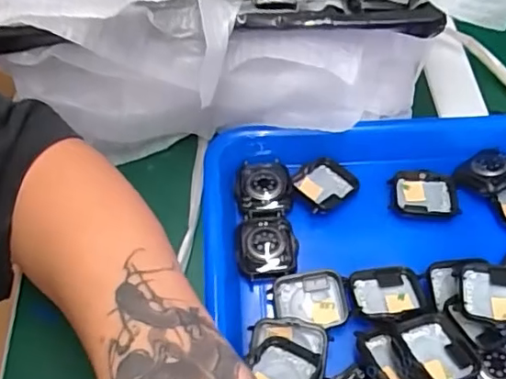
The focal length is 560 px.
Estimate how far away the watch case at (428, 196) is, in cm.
38.7
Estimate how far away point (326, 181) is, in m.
0.39
